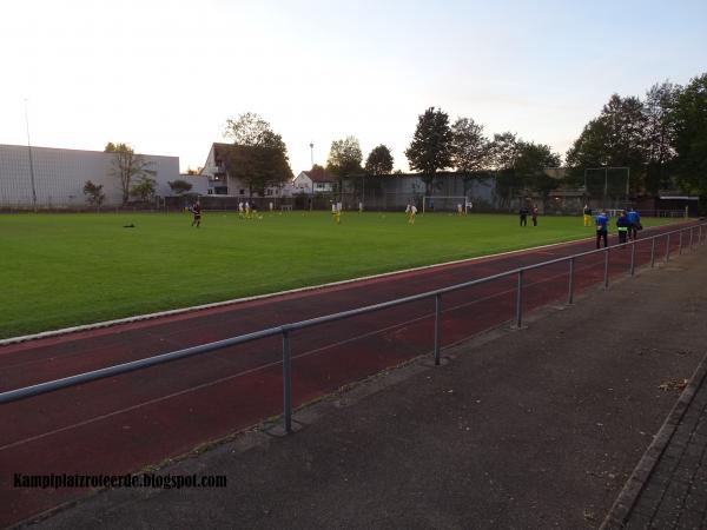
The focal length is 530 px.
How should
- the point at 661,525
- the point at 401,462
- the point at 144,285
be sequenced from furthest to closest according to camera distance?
the point at 144,285, the point at 401,462, the point at 661,525

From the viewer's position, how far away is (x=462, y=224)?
40.0 m

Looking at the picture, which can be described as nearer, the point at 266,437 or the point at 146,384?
the point at 266,437

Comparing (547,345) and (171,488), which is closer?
(171,488)

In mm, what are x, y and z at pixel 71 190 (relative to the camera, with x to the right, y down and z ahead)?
(-35773, -9485, 66625)

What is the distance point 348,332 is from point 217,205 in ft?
225

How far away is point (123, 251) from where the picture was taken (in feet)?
62.5

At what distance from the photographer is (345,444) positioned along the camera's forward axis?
4.50 m

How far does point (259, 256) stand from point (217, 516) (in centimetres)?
1487

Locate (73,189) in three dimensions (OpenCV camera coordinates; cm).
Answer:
(-3557, -966, 6681)

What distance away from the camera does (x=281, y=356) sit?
7008 mm

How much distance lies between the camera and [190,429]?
4.90 metres

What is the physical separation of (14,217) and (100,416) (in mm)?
51810

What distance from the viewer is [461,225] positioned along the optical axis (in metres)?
38.3

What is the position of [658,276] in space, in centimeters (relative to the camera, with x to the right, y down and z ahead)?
(829, 30, 1430)

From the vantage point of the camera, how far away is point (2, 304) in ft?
33.3

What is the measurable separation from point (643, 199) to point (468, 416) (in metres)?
71.7

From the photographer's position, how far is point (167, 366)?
6520mm

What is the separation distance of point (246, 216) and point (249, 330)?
43.0 m

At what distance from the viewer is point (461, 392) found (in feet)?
18.7

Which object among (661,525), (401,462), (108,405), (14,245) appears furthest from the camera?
(14,245)

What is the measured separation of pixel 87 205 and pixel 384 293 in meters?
64.4

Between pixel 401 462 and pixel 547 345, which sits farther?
pixel 547 345
